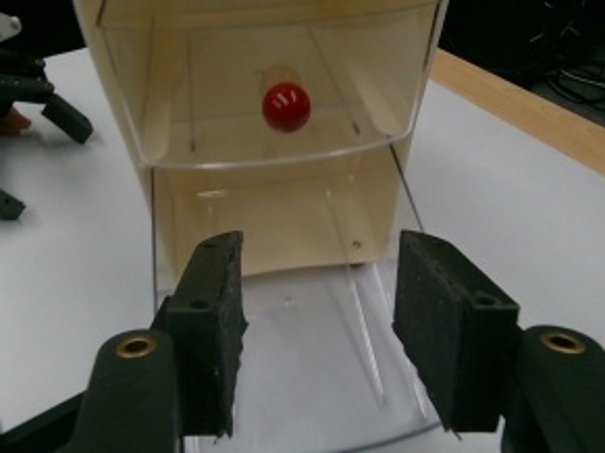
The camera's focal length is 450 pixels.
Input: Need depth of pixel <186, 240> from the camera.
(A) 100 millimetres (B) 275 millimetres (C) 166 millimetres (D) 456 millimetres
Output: B
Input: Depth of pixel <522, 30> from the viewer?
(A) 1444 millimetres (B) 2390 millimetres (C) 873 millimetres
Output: A
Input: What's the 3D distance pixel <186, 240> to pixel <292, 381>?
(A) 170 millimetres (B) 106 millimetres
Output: B
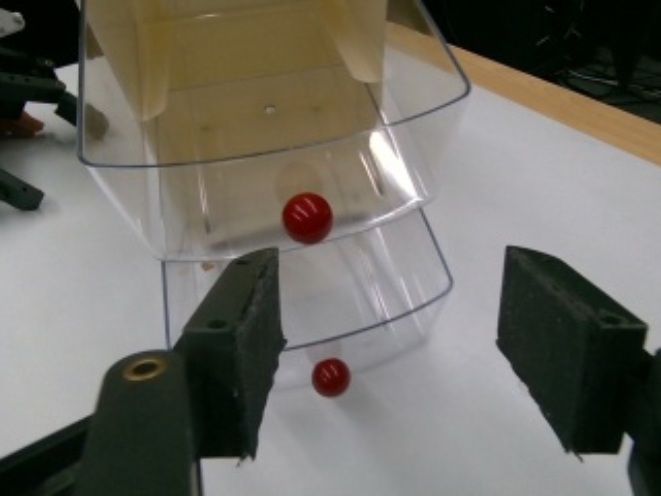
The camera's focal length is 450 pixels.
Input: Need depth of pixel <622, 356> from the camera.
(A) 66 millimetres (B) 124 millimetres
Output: A
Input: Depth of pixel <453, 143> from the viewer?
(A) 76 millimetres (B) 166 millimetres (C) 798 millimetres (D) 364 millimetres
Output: D
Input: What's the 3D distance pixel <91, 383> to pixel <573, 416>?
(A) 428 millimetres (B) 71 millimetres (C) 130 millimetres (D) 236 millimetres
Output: D
